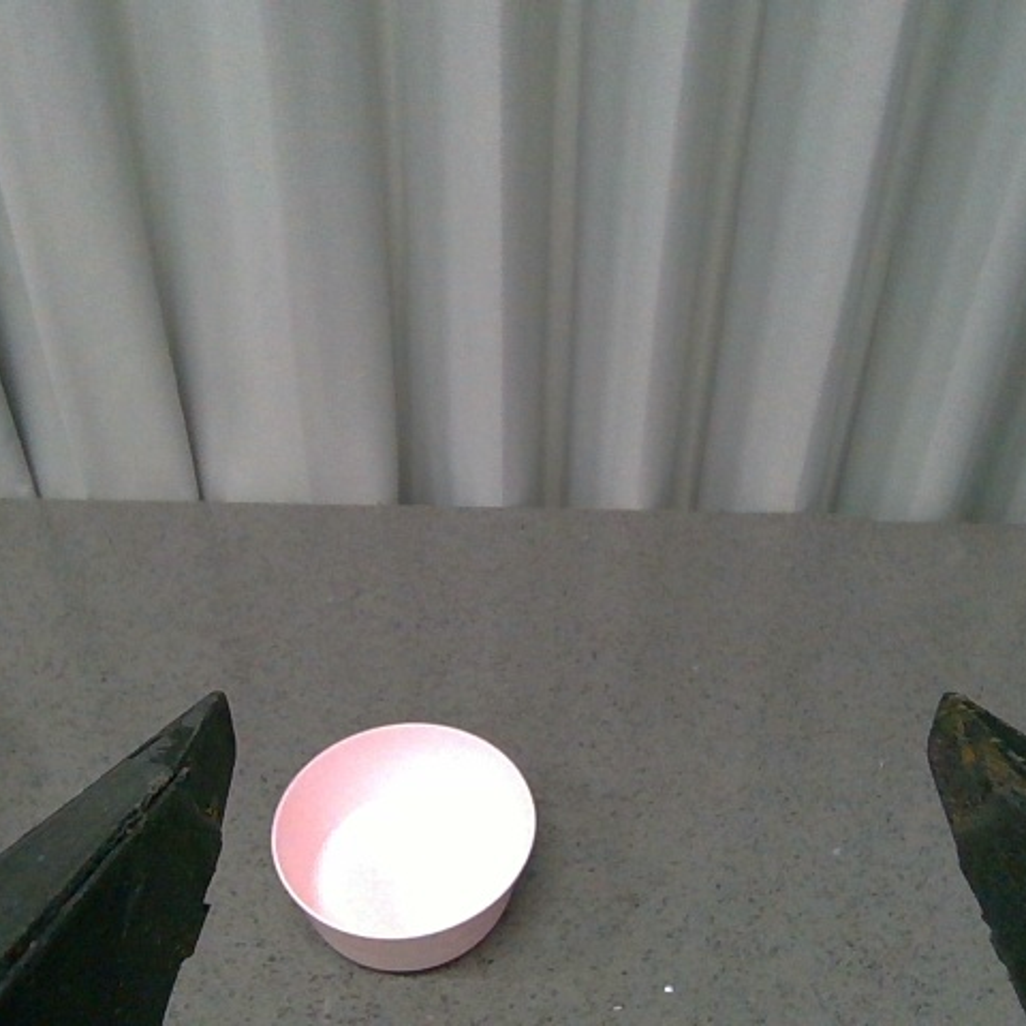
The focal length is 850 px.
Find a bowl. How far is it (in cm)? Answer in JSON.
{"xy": [405, 828], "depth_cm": 44.4}
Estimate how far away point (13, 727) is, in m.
0.51
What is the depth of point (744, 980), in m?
0.38
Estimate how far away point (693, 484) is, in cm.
78.3
